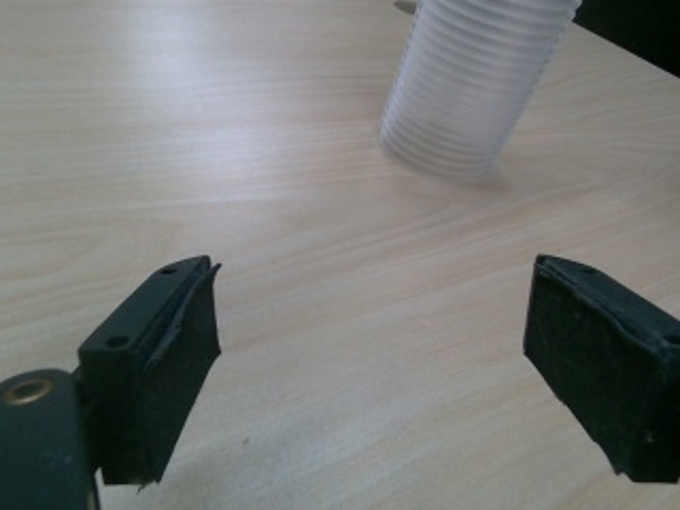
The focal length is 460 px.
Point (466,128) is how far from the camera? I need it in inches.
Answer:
9.0
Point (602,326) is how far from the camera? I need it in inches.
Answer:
3.1
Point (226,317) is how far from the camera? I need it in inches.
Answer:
6.4
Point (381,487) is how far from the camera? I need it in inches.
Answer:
5.2
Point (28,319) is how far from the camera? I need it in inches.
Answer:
5.6
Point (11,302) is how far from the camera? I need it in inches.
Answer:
5.8
